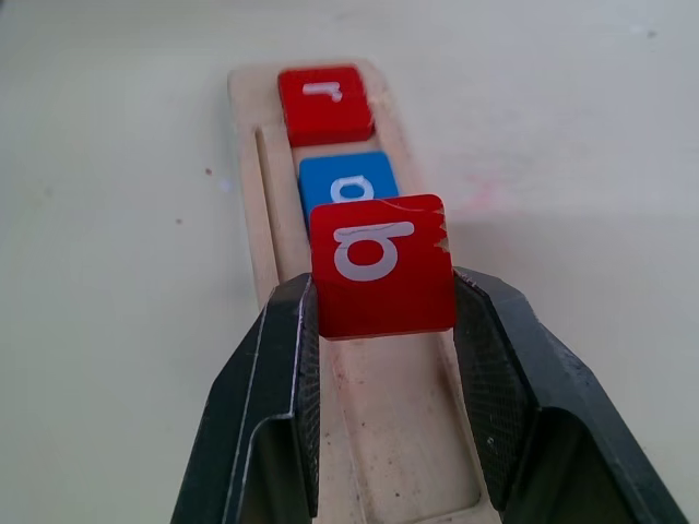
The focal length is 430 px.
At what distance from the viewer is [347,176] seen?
0.461ft

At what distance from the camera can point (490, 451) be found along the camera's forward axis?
0.229ft

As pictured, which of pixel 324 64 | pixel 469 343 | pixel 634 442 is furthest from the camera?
pixel 324 64

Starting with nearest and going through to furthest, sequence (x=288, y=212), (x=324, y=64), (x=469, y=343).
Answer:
(x=469, y=343), (x=288, y=212), (x=324, y=64)

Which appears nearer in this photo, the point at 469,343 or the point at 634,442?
the point at 634,442

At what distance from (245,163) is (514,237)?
0.091 m

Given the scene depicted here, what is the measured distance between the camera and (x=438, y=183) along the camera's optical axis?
15.0cm

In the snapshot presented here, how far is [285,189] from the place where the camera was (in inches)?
5.43

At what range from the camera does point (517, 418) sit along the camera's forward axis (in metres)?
0.060

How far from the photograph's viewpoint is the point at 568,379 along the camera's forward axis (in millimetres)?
60

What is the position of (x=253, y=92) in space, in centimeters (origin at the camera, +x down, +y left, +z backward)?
(-6.0, 3.2, -15.2)

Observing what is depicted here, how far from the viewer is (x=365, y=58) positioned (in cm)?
17.3

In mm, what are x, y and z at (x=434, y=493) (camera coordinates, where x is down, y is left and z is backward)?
(56, -22, -103)

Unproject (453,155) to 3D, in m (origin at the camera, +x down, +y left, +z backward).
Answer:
(-0.039, -0.040, -0.155)

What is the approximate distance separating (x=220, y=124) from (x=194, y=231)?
0.142ft

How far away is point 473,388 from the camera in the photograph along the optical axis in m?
0.079

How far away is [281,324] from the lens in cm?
7.4

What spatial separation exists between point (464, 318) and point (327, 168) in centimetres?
7.5

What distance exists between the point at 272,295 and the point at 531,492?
0.195 feet

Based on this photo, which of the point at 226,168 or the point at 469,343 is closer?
the point at 469,343

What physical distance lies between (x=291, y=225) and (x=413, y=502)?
0.269 feet

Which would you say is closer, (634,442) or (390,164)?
(634,442)
